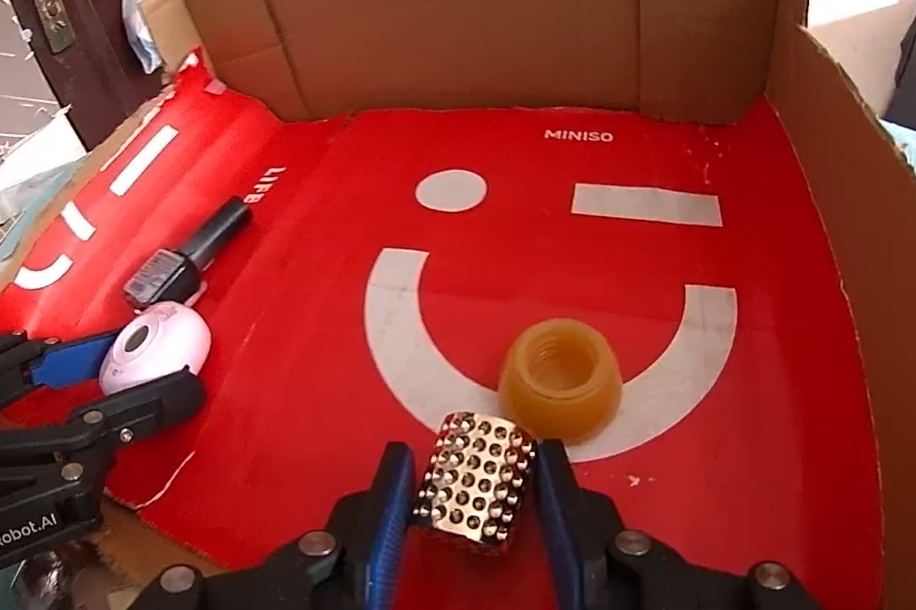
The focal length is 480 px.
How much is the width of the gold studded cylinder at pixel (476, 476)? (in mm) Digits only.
24
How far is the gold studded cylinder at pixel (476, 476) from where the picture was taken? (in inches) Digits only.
4.2
